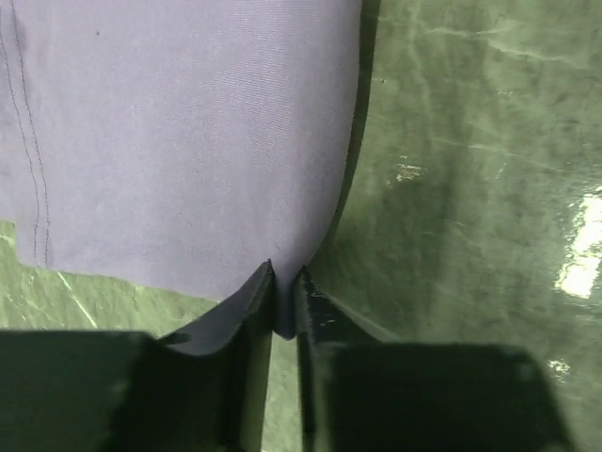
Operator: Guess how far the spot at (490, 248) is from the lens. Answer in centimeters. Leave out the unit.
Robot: 12
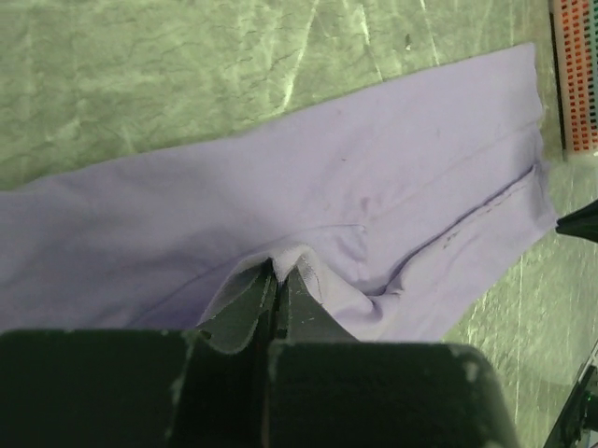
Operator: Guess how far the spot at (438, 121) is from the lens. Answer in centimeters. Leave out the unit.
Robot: 37
